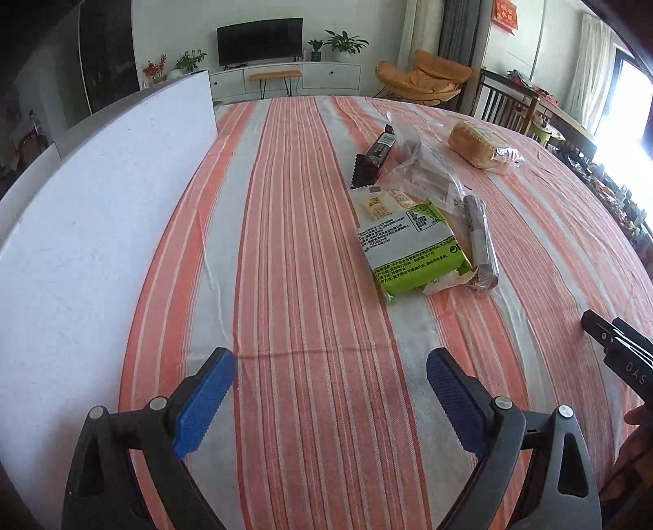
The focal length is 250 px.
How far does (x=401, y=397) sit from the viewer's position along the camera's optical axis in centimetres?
11.0

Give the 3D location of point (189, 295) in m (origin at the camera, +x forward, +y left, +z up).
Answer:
(0.136, 0.086, -0.009)

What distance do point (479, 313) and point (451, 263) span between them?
0.140ft

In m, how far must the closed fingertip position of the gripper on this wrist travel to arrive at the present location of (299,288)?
0.037

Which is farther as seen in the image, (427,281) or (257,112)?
(257,112)

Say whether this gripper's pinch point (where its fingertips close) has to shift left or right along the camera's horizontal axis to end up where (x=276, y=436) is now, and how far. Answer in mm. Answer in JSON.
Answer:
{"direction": "left", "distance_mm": 24}

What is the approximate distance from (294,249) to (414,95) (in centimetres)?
194.0

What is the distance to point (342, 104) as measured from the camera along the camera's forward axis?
1.218 feet

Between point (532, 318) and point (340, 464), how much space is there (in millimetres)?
160

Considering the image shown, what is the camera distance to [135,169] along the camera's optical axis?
0.388ft

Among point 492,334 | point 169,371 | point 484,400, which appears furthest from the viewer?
point 492,334

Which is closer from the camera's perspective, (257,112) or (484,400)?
(484,400)

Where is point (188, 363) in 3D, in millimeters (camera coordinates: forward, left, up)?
(113, 74, -44)

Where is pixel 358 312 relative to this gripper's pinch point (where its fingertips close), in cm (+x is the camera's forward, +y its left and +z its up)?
(0.6, -1.6, 1.7)

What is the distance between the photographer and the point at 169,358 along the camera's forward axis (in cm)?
11.2

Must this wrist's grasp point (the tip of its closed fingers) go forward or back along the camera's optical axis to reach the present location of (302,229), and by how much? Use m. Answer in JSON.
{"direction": "forward", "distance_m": 0.042}

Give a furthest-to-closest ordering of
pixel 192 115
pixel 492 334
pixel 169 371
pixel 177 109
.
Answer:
pixel 192 115 > pixel 177 109 > pixel 492 334 > pixel 169 371

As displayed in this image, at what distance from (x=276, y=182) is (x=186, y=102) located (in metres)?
0.131

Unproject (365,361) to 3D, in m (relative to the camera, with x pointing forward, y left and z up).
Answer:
(0.121, -0.018, -0.040)

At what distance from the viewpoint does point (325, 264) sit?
0.508 feet

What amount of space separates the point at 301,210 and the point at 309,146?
11.8 centimetres

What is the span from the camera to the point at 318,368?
0.385 ft

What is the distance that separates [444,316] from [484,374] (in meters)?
0.043

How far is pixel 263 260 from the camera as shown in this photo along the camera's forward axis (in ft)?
0.506

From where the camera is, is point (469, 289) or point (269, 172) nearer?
point (469, 289)

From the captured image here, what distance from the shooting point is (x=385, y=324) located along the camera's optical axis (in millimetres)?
133

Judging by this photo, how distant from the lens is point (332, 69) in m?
1.891
